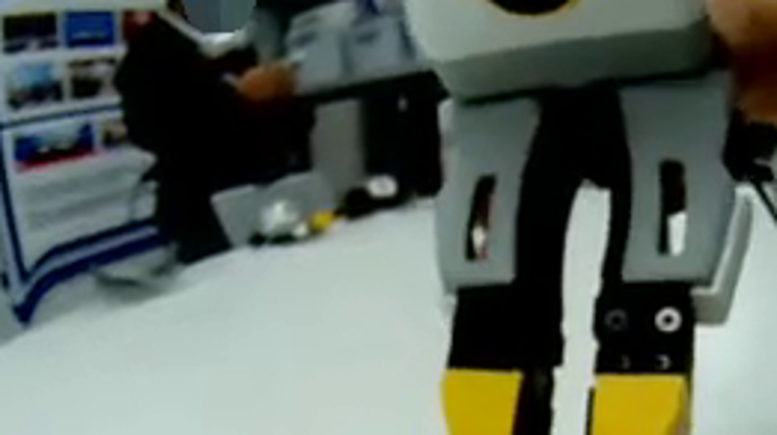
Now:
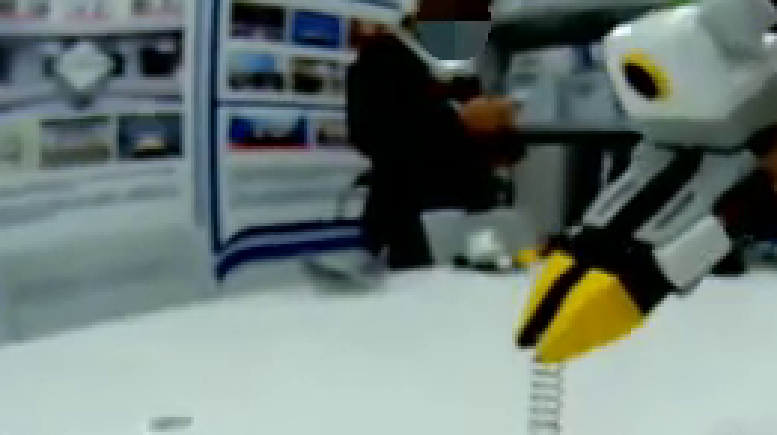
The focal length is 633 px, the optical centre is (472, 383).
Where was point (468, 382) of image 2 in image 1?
[258, 375]
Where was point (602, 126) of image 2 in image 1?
[391, 72]
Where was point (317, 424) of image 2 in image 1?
out of view
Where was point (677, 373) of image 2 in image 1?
hidden
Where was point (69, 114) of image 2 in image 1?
out of view
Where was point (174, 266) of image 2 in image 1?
out of view
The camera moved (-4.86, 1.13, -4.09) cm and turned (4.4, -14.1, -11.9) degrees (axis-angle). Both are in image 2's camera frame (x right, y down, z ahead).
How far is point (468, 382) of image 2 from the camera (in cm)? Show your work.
In image 1: (258, 375)
Lens distortion: too large to triangulate
Estimated depth ~ 61.0 cm
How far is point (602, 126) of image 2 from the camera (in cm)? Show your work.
In image 1: (391, 72)
Lens distortion: too large to triangulate
Estimated depth ~ 252.2 cm
